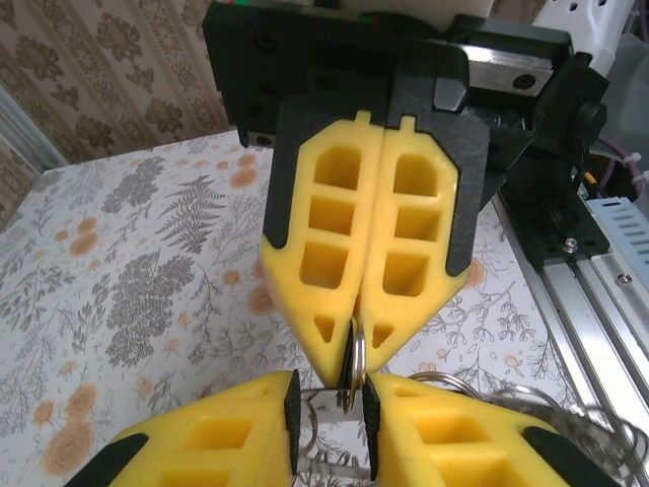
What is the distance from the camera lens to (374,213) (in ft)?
0.31

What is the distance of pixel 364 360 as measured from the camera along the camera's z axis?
90 millimetres

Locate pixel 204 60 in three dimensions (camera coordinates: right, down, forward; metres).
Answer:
(-0.197, -0.292, 0.624)

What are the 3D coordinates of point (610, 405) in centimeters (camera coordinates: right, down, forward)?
(20.8, 11.8, 28.7)

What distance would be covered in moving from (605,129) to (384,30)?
49.9 cm

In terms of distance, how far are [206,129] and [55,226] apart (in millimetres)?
294

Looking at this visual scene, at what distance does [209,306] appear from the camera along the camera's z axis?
42.4 cm

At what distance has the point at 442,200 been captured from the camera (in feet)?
0.31

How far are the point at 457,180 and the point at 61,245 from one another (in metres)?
0.61

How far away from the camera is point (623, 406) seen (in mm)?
285

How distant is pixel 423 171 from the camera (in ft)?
0.33

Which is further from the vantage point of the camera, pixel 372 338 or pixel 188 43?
pixel 188 43

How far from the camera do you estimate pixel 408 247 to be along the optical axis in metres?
0.09

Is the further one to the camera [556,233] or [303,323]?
[556,233]

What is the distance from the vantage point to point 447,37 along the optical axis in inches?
4.32

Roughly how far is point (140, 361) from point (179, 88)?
0.47 m

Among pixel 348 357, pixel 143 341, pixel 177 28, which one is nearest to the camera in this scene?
pixel 348 357

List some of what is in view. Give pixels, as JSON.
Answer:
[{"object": "keyring", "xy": [357, 350]}]
